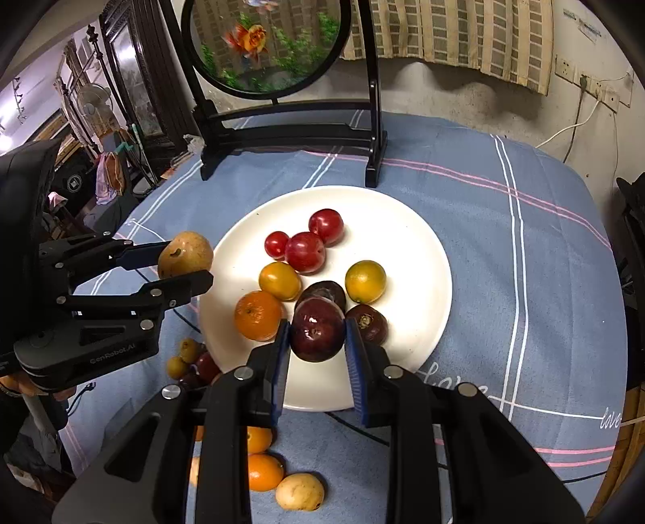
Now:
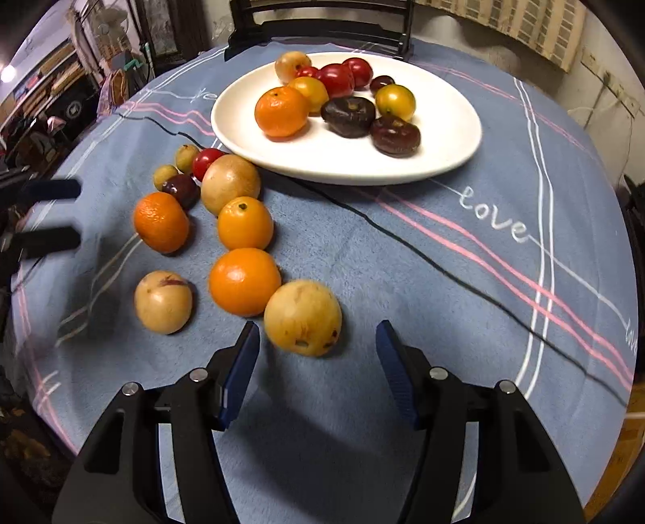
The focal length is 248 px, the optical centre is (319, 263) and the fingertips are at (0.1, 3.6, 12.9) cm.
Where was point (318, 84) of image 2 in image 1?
[288, 272]
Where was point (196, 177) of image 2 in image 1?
[201, 375]
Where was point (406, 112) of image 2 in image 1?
[375, 296]
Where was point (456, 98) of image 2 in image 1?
[430, 241]
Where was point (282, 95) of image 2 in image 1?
[256, 311]
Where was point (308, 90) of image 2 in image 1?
[279, 283]
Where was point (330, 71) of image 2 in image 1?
[299, 243]
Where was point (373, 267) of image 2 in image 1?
[345, 458]
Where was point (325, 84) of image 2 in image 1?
[295, 267]
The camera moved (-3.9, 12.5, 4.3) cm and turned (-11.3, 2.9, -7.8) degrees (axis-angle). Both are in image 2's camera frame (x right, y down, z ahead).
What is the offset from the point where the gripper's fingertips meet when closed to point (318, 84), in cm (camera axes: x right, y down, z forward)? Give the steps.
Match in image 1: (288, 272)
Lens distortion: too large to triangulate
Depth ≈ 18.7 cm
Right of the camera ≈ -0.1 cm
Down from the camera ≈ -16.6 cm
From the fingertips = (right, down, depth) - fingertips = (-0.1, -16.6, 18.7) - (0.1, 3.6, 12.9) = (-0.2, -20.2, 5.8) cm
Would the fingertips close on that exact spot? no
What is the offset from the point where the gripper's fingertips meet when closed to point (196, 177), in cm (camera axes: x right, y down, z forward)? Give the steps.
Match in image 1: (201, 375)
Lens distortion: too large to triangulate
Depth ≈ 17.6 cm
Right of the camera ≈ -10.0 cm
Down from the camera ≈ -7.0 cm
From the fingertips = (right, down, depth) - fingertips = (-10.0, -7.0, 17.6) - (0.1, 3.6, 12.9) = (-10.1, -10.6, 4.7) cm
Would the fingertips close on that exact spot? no
